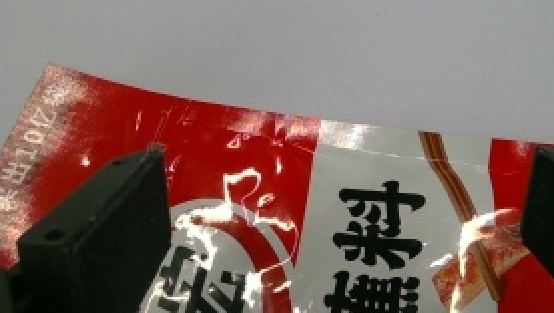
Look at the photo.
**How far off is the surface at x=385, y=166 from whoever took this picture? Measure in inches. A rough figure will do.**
About 6 inches

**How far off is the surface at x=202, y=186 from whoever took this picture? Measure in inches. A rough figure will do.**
About 6 inches

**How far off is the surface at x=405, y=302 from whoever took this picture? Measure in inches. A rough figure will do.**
About 5 inches

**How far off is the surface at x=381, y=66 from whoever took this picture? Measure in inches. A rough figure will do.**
About 7 inches

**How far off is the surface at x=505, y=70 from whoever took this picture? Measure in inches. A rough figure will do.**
About 6 inches

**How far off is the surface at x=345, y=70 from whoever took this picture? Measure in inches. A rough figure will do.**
About 7 inches

